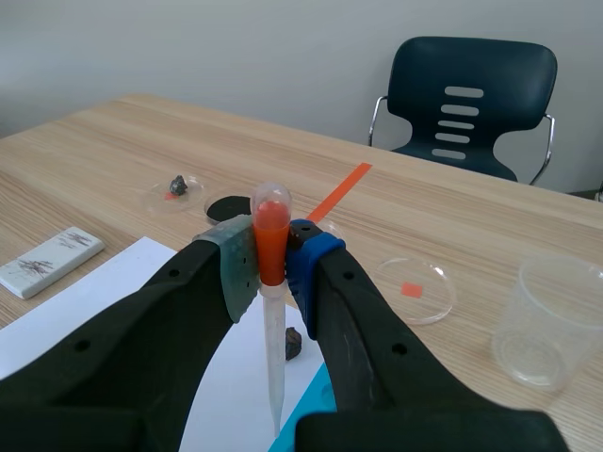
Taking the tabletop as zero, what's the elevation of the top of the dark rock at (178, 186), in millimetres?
20
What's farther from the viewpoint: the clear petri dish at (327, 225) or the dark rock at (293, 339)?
clear petri dish
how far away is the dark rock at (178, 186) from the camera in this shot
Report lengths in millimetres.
549
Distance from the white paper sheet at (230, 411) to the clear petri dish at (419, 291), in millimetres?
226
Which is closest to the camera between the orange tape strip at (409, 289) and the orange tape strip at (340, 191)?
orange tape strip at (409, 289)
